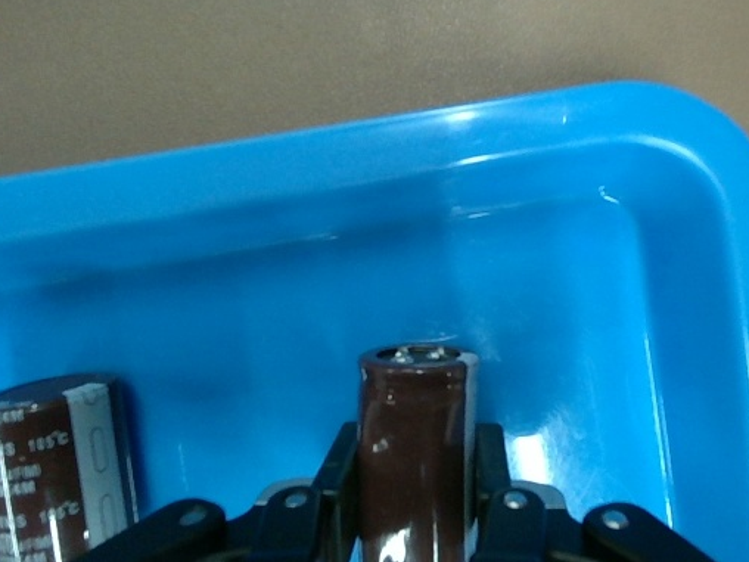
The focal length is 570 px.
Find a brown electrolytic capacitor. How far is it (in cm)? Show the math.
Position in the image: (412, 418)
Edge pixels: (359, 476), (474, 476)
Apparent size = 474 − 359 = 115 px
True size ≈ 2.7 cm
Distance from the camera = focal length × true size / apparent size = 570 × 2.7 / 115 = 13.4 cm
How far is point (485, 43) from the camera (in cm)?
15.4
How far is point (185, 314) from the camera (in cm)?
15.2
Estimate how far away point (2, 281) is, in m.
0.144
